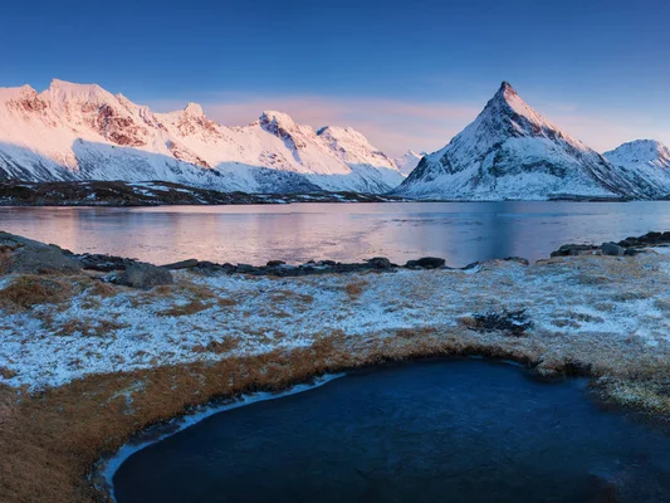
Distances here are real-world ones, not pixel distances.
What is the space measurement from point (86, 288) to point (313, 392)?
47.2ft

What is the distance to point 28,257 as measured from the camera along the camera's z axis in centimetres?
3098

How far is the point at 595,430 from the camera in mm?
16133

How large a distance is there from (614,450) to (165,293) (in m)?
21.6

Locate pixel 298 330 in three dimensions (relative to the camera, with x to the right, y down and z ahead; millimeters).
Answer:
(-1743, 3754, 23598)

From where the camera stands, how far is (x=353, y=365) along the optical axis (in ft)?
69.7

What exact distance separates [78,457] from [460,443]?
11.2 meters

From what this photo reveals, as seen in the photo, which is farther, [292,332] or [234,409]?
[292,332]

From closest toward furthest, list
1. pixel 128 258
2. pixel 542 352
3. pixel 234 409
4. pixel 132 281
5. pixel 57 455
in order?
pixel 57 455, pixel 234 409, pixel 542 352, pixel 132 281, pixel 128 258

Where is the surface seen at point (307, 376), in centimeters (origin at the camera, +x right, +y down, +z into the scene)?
(-113, 508, 2008)

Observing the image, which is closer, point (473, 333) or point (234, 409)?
point (234, 409)

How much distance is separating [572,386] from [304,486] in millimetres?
11746

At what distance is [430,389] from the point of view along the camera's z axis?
1953 centimetres

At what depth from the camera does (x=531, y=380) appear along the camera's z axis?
20228mm

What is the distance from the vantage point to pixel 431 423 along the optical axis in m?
16.8

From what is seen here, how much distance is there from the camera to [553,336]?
2358 cm

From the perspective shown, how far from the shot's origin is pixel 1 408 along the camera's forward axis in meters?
14.6

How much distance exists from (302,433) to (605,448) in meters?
9.29

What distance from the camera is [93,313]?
2283cm

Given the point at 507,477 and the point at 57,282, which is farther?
the point at 57,282

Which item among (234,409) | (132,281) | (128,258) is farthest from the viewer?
(128,258)

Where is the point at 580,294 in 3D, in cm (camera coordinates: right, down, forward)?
(1453, 258, 2964)

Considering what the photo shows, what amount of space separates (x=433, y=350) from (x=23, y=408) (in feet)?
52.8
